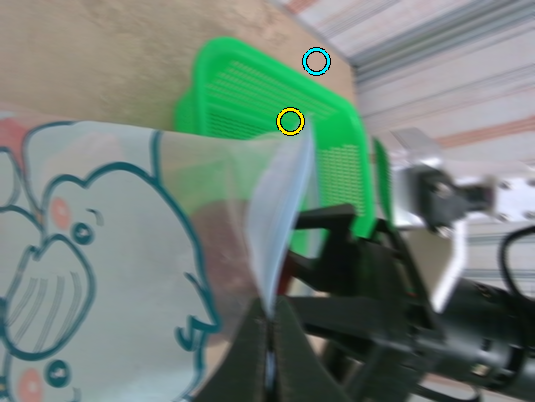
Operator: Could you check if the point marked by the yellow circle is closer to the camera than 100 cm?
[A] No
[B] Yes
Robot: B
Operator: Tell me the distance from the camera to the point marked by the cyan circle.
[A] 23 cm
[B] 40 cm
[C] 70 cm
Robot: C
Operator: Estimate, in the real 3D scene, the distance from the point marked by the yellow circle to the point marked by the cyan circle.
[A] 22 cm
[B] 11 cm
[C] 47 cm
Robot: A
